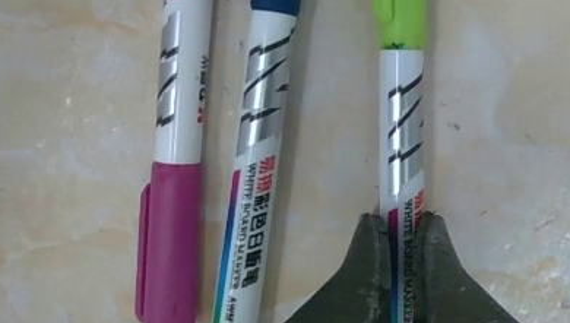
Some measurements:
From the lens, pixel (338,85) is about 0.149 m away.
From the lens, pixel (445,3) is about 0.144 m away.
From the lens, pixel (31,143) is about 0.158 m away.
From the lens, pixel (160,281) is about 0.149 m away.
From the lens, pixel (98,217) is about 0.159 m away.
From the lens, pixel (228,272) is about 0.146 m away.
